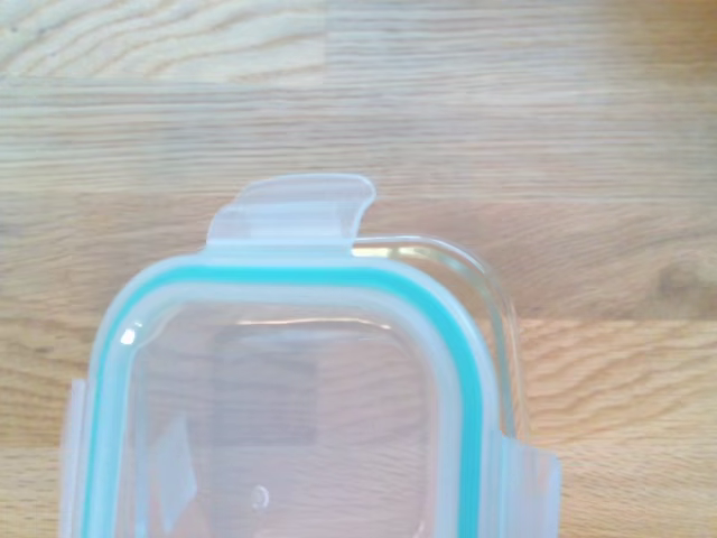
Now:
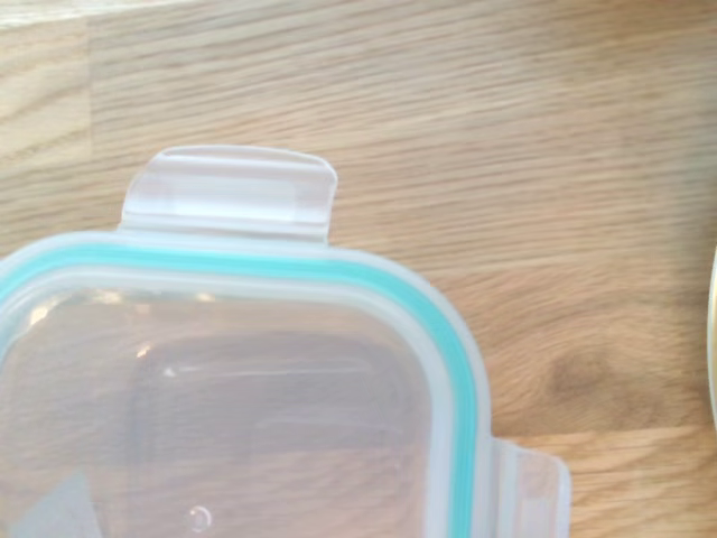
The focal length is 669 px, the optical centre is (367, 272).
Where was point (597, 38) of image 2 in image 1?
[691, 58]
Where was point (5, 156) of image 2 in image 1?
[252, 75]
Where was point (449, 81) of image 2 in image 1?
[593, 70]
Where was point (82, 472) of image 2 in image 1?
[303, 320]
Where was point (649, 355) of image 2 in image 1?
out of view
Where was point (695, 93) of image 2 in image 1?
out of view
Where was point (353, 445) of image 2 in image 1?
[515, 317]
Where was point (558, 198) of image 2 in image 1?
[665, 159]
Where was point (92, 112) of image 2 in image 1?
[326, 54]
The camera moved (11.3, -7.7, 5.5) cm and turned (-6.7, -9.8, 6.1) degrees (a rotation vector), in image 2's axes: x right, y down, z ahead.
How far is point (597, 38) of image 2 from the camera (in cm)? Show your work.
In image 1: (691, 58)
Lens distortion: small
Corrected for the turn = (691, 58) rotated by (6.7, 9.8, -6.1) degrees = (835, -107)
Shift in x = 835 - 597 = 238 px
Pixels from centre = 835 - 367 = 468 px
Depth = (focal length × move right - pixels from centre × move ahead) / shift = (669 × 11.3 - 468 × 5.5) / 238 = (7559.7 - 2574) / 238 = 4985.7 / 238 = 20.9 cm
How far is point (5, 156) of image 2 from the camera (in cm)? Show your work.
In image 1: (252, 75)
Lens distortion: small
Corrected for the turn = (252, 75) rotated by (6.7, 9.8, -6.1) degrees = (340, -1)
Shift in x = 340 - 5 = 335 px
Pixels from centre = 340 - 367 = -27 px
Depth = (focal length × move right - pixels from centre × move ahead) / shift = (669 × 11.3 - (-27) × 5.5) / 335 = (7559.7 - (-148.5)) / 335 = 7708.2 / 335 = 23.0 cm
